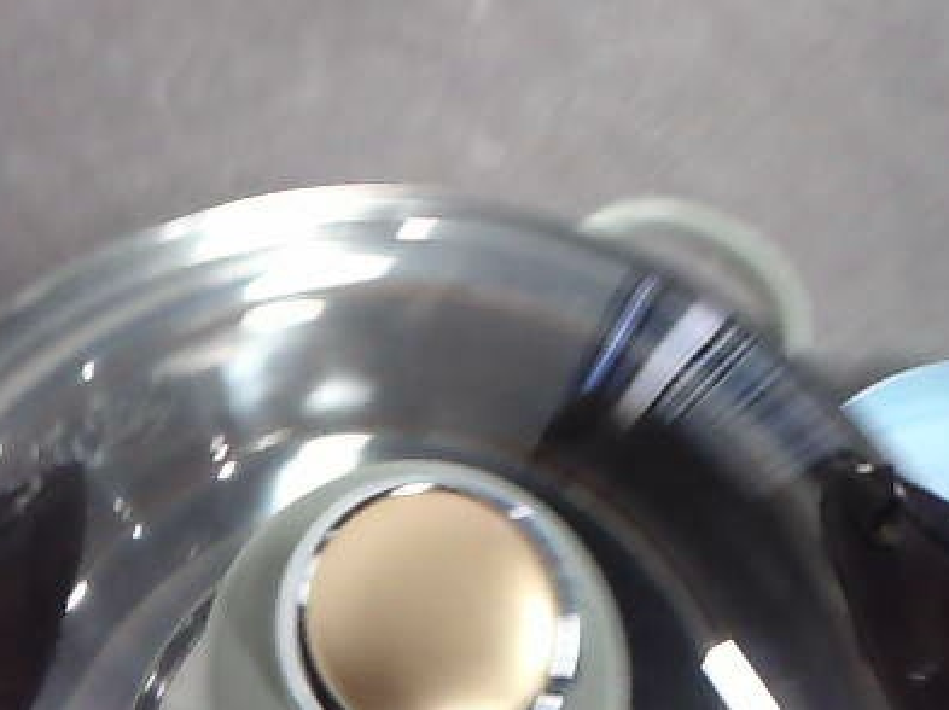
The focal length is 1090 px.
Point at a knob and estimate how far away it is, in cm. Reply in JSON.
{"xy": [421, 655], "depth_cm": 16.7}
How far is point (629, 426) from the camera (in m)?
0.281
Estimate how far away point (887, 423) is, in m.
0.408
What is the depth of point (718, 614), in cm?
27.8
